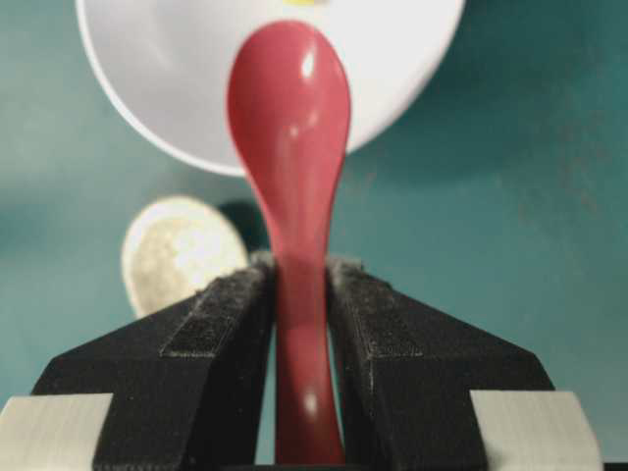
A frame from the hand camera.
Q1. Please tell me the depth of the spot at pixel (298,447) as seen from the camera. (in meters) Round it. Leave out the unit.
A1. 0.13

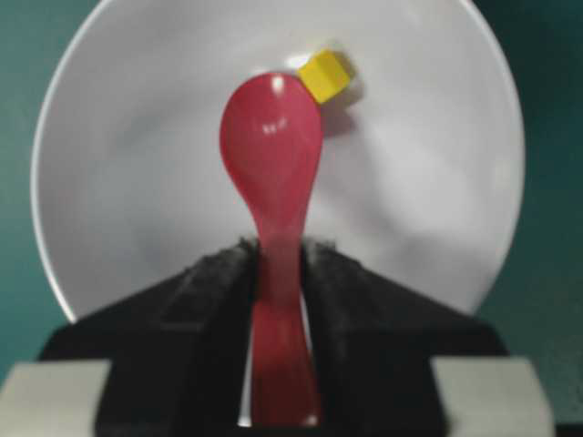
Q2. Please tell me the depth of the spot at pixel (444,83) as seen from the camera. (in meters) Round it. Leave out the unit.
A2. 0.18

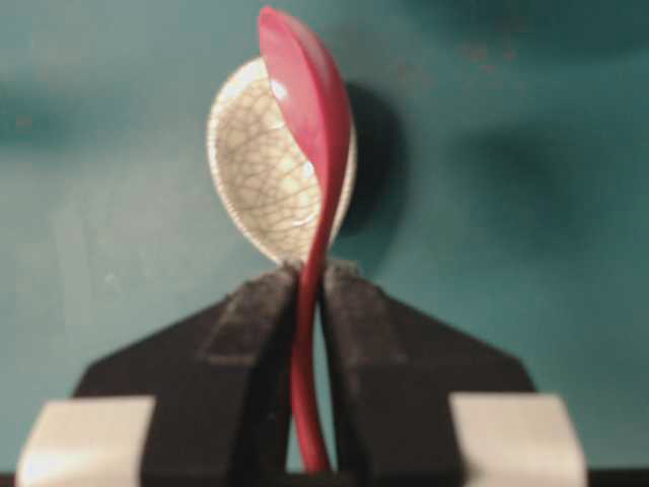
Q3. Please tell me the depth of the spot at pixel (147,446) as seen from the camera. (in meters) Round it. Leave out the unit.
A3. 0.08

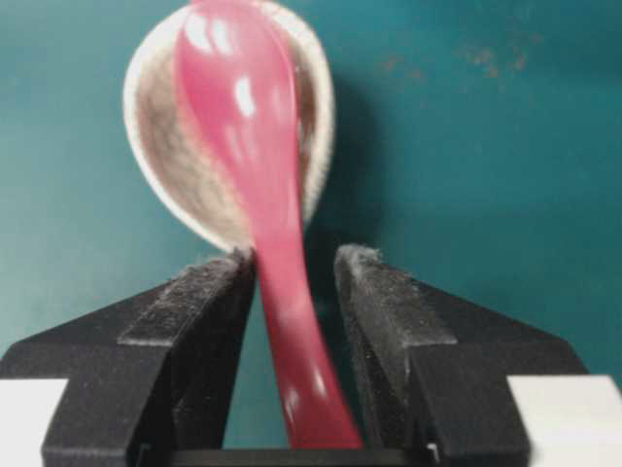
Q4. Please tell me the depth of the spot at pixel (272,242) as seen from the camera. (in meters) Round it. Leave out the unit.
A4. 0.16

